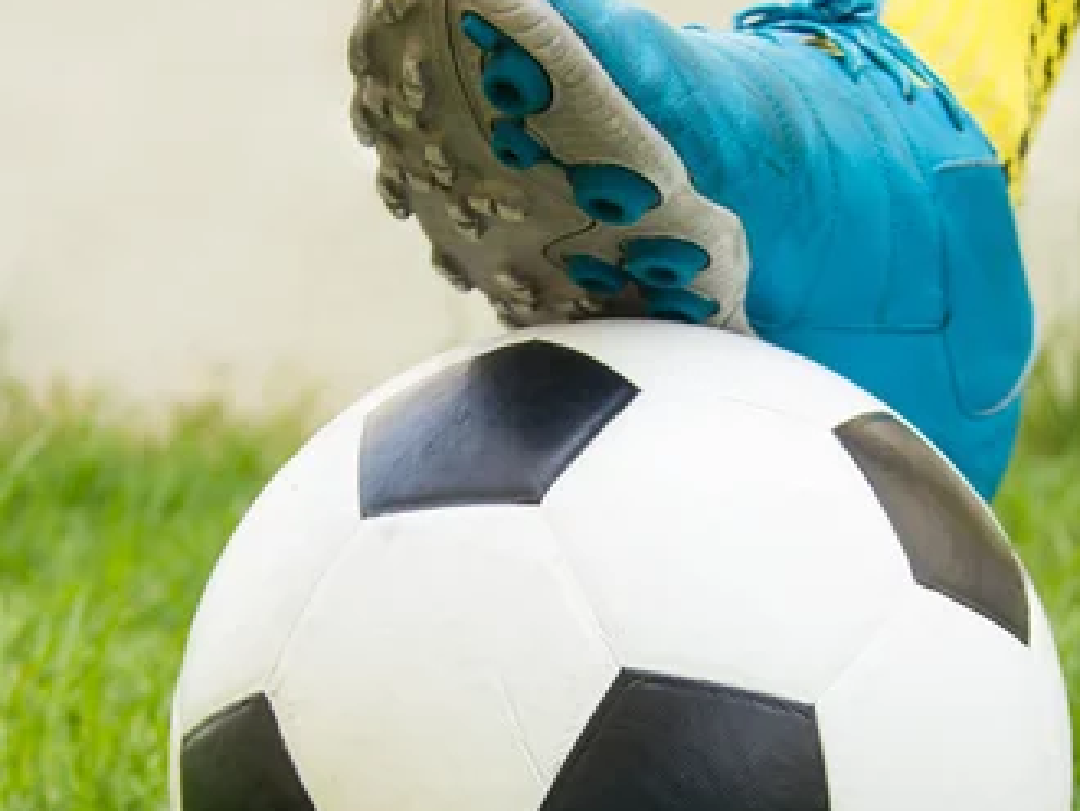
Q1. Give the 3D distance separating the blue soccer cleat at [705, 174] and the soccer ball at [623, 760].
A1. Approx. 153mm.

